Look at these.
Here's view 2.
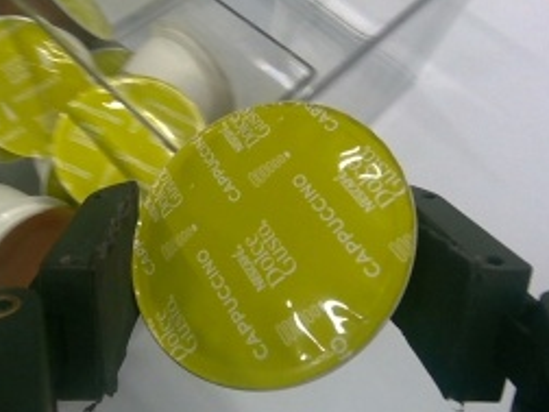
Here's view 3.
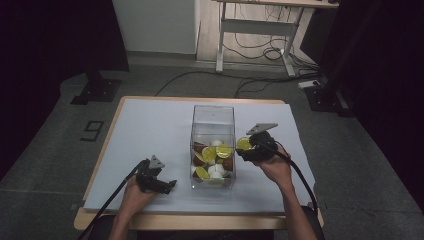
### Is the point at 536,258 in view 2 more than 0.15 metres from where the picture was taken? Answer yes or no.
yes

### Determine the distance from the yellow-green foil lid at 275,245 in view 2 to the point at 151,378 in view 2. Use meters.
0.154

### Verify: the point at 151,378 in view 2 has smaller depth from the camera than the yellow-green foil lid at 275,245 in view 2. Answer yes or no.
no

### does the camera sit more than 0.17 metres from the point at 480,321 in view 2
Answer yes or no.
no

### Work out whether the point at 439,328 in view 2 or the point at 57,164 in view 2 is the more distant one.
point at 57,164 in view 2

